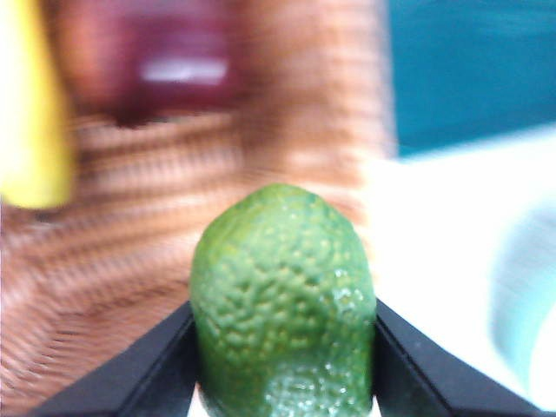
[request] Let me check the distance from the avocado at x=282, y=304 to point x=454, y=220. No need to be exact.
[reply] I get 0.21 metres.
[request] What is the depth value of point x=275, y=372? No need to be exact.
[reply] Roughly 0.09 metres from the viewpoint.
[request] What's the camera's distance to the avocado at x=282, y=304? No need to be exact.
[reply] Close to 0.08 metres.
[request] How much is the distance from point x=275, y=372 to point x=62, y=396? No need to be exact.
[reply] Straight line: 0.04 metres.
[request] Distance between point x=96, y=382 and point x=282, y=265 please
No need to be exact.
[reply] Close to 0.04 metres.
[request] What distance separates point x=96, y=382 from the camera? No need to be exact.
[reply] 0.08 metres from the camera.
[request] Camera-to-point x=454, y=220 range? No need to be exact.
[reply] Around 0.26 metres.
